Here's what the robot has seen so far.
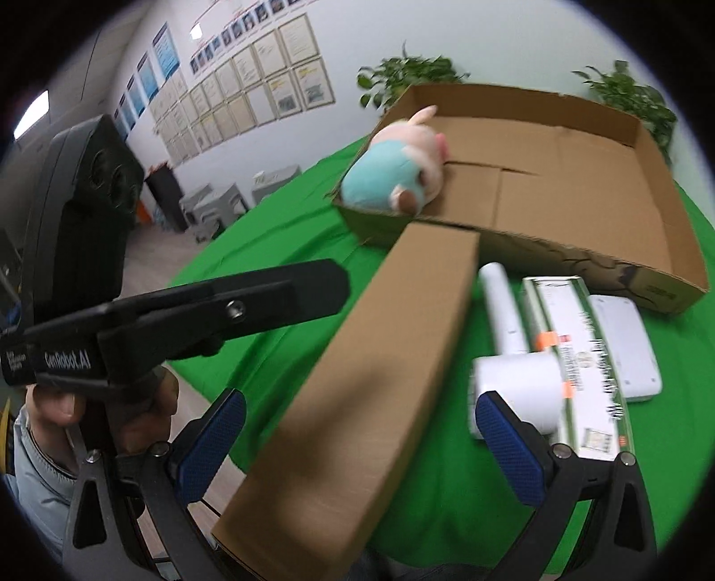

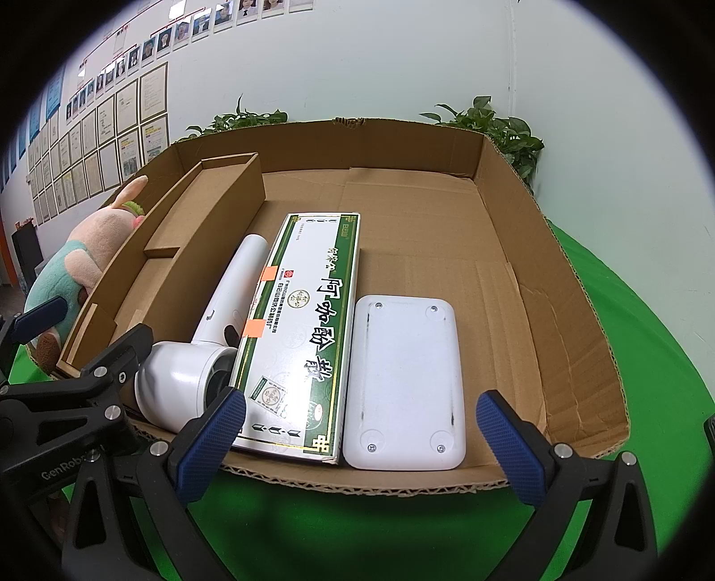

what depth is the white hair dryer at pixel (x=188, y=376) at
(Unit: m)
About 0.112 m.
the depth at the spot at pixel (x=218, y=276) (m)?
About 0.218 m.
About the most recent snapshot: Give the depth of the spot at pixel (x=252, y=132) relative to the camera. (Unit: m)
About 0.296 m.
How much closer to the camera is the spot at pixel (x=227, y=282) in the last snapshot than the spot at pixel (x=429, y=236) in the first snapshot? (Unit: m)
0.031 m.
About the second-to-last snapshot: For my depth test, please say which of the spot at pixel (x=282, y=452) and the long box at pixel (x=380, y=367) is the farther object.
The long box at pixel (x=380, y=367).
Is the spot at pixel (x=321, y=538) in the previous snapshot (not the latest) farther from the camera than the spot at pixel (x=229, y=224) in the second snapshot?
No.
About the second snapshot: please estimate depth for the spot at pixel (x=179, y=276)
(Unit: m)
About 0.164 m.
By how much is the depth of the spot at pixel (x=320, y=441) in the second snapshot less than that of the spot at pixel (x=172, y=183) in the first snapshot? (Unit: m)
2.155 m.
